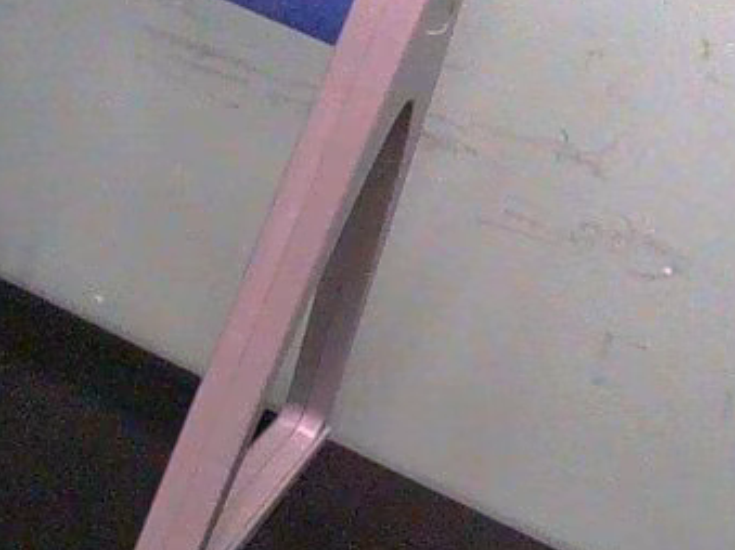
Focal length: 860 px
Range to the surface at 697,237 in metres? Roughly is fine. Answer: 0.37
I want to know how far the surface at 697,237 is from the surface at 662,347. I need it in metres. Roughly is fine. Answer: 0.05
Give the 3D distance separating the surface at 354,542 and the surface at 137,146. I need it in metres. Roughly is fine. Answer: 0.22
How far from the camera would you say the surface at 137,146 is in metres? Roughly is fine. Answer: 0.44
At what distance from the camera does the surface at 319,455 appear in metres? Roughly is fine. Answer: 0.42
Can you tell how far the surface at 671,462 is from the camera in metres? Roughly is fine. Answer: 0.40
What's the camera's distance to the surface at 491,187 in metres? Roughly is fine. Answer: 0.39
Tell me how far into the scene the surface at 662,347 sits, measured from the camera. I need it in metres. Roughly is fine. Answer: 0.39
